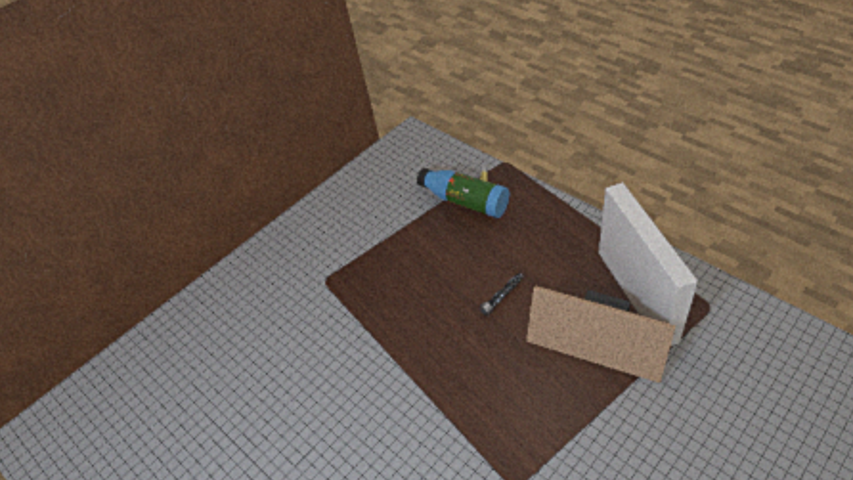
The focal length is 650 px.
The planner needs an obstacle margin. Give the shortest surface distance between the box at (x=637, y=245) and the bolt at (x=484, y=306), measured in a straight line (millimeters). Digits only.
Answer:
118
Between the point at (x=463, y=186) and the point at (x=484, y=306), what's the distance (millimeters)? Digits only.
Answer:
206
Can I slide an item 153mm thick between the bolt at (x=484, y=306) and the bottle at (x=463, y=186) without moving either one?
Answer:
nope
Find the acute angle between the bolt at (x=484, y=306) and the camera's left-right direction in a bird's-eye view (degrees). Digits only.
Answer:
45
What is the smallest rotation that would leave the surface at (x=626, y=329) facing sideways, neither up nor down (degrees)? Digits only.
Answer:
21
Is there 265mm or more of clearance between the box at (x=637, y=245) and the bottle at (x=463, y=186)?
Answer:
nope
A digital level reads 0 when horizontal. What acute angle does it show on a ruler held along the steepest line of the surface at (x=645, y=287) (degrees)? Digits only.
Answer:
90
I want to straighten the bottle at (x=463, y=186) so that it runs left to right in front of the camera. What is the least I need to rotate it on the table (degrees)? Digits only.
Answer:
31
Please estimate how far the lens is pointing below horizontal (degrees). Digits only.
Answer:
48
